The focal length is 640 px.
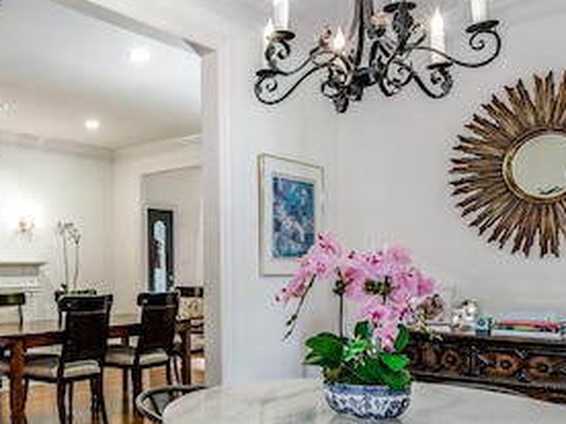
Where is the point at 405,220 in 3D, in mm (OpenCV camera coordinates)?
(745, 63, 4228)

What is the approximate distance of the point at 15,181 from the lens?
6585 millimetres

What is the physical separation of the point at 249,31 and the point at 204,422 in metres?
2.60

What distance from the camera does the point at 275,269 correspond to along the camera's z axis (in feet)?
12.5

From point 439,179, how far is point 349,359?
8.27 ft

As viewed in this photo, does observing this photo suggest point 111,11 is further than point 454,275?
No

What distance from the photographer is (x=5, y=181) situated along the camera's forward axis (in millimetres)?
6471

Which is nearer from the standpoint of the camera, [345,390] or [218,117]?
[345,390]

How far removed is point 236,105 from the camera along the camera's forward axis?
3.59m

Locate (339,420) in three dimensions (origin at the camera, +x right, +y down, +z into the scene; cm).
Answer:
(15, 59, 181)

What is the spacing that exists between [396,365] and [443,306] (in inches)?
90.0

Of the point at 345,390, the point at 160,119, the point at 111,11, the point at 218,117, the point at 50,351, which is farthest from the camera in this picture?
the point at 160,119

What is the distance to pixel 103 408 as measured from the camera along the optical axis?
15.0ft

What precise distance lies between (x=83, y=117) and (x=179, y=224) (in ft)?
13.9

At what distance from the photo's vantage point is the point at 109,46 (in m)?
4.16

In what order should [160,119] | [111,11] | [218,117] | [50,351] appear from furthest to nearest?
[160,119]
[50,351]
[218,117]
[111,11]

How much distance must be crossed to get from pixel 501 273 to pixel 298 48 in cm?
181

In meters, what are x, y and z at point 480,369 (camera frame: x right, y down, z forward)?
(1.00, 0.83, 3.47)

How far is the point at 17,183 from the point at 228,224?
13.4ft

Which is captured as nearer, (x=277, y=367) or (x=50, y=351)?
(x=277, y=367)

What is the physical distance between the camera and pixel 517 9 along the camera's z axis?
3.93 m

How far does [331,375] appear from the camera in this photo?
1855mm

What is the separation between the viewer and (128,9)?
294 centimetres
